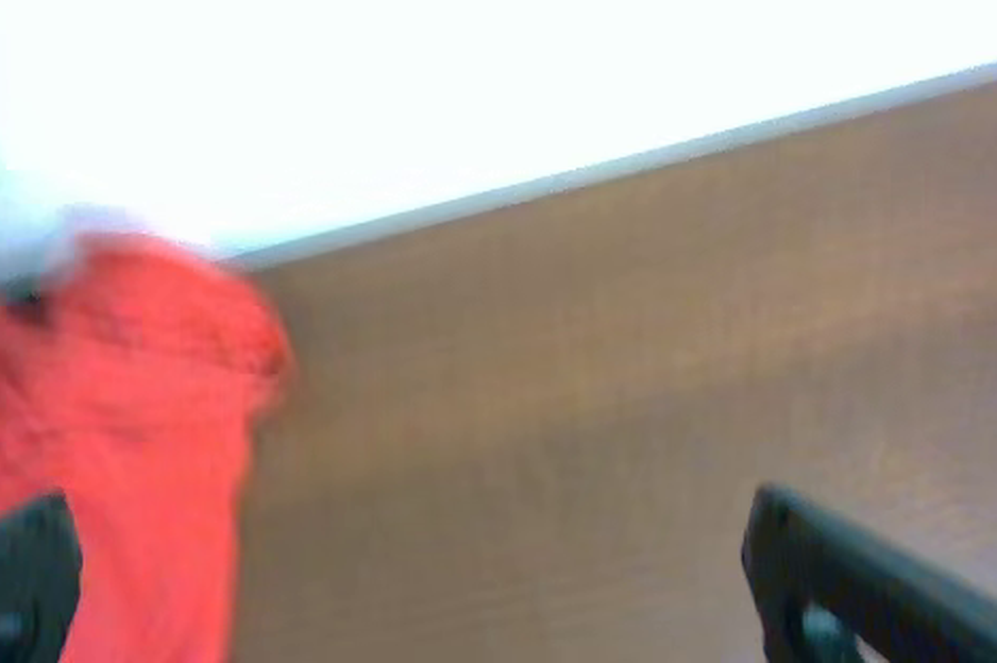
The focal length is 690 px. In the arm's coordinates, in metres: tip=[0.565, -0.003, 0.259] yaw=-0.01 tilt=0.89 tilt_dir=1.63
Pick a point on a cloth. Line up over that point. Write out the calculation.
Cloth: at (90, 396)
Where the gripper would land: (462, 576)
Gap right in the image ≈ -0.190 m
Gap up in the image ≈ 0.085 m
Image right, in the arm's axes = (cos(yaw), sin(yaw)) = (cos(-0.01), sin(-0.01)) = (1.000, -0.010)
Image up, in the arm's axes = (-sin(yaw), cos(yaw)) = (0.010, 1.000)
Move = gap right × image right + gap up × image up = -0.190 × (1.000, -0.010) + 0.085 × (0.010, 1.000) = (-0.189, 0.087) m
New position = tip + move = (0.565, -0.003) + (-0.189, 0.087) = (0.376, 0.084) m
Distance to move = √((-0.189)² + 0.087²) = 0.208 m
Lined up already (within 0.02 m)? 0.208 ≥ 0.02, so no
